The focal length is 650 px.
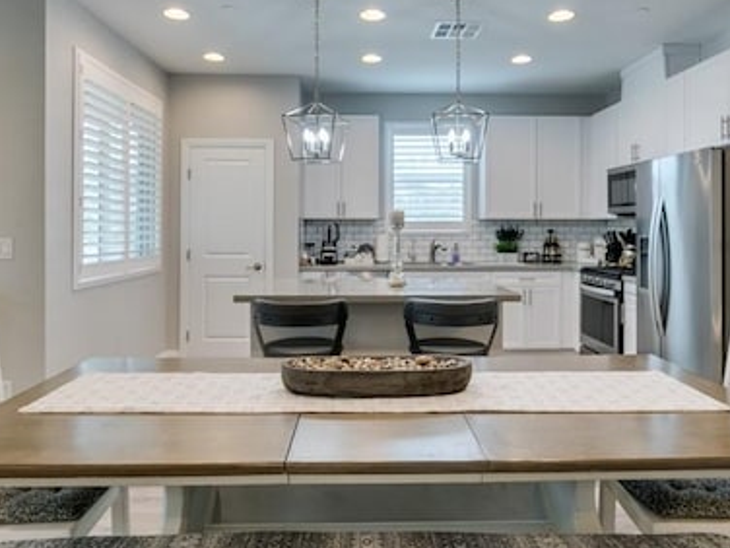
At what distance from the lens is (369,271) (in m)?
5.96

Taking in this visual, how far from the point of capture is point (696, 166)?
12.2 feet

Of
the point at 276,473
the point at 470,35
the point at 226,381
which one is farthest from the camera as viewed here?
the point at 470,35

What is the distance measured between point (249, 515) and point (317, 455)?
3.08 feet

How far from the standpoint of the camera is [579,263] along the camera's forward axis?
6190mm

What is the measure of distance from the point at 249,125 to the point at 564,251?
3.36m

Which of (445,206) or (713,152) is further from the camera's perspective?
(445,206)

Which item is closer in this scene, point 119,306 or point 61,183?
point 61,183

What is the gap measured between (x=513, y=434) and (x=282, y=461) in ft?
1.63

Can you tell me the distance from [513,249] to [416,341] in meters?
3.61

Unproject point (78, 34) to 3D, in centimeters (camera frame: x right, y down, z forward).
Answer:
(-174, -146, 387)

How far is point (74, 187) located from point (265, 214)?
211 cm

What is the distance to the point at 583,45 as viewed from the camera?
469cm

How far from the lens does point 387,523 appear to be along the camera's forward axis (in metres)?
2.07

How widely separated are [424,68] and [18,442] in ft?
15.5

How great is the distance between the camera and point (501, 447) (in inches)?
52.4

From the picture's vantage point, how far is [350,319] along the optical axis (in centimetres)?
357

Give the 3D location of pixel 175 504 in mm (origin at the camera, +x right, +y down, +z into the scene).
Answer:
(-495, 597, 1767)

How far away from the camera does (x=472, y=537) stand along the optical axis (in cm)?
143

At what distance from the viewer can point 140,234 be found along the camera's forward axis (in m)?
5.21

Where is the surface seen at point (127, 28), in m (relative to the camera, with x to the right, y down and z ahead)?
(-1.63, -1.69, 4.37)

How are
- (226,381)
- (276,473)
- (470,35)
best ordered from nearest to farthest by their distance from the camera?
(276,473) < (226,381) < (470,35)

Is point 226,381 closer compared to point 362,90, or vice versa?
point 226,381
